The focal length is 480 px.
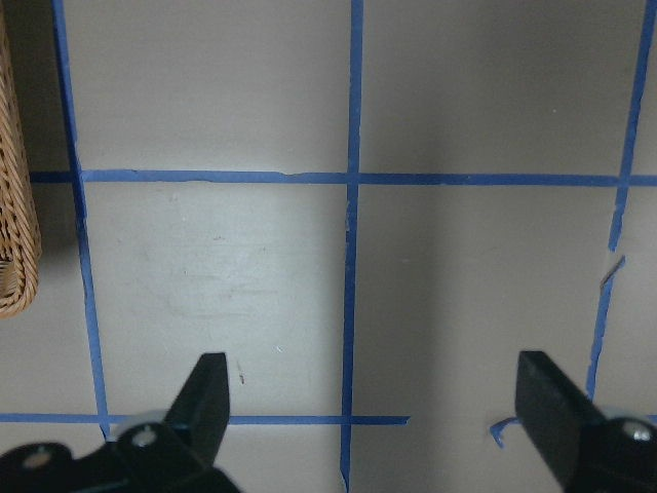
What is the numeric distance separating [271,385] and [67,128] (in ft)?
0.97

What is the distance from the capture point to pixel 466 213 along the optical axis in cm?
43.1

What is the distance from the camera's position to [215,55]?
1.304 feet

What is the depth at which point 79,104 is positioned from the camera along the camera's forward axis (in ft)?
1.33

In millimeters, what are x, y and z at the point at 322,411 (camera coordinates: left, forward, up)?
(14, 478, -166)

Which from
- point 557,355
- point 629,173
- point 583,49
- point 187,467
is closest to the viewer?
point 187,467

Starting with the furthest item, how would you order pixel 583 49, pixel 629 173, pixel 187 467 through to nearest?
pixel 629 173 → pixel 583 49 → pixel 187 467

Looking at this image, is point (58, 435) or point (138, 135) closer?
point (138, 135)

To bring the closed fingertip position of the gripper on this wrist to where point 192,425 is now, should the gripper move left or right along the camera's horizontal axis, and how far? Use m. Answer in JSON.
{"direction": "left", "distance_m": 0.045}

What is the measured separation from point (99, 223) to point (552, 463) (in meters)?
0.42

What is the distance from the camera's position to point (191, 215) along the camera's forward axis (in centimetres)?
42.9

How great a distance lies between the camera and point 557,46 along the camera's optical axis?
15.67 inches

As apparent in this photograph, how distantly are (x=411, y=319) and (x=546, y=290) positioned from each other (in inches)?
5.09

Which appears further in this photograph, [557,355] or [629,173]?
[557,355]

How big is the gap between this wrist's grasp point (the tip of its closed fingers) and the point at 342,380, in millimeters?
325

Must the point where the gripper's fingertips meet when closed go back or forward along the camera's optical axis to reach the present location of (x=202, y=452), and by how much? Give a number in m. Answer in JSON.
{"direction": "back", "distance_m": 0.046}

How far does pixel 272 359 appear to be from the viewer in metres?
0.46

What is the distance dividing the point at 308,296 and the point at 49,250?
0.24 meters

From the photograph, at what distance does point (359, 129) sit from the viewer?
1.355 feet

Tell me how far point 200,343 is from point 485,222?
289mm

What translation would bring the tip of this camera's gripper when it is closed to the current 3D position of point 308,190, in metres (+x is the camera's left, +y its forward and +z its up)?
(0.037, 0.266, 0.087)

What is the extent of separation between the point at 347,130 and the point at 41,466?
35.9 centimetres

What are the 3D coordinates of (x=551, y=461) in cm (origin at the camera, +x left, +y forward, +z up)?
(-5.4, 12.0, -5.4)

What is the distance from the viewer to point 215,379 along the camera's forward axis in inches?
5.10

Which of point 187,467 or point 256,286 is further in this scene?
point 256,286

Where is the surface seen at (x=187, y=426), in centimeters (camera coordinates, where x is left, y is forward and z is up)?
(3.4, 10.9, -4.1)

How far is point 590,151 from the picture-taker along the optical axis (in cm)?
41.9
